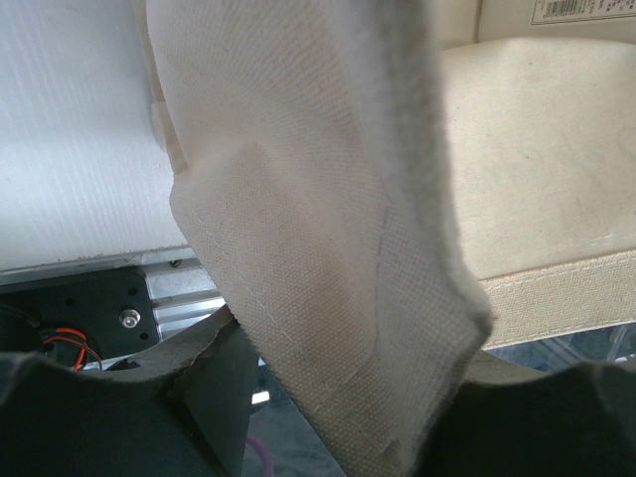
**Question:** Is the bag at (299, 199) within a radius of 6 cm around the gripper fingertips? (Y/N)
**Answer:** Y

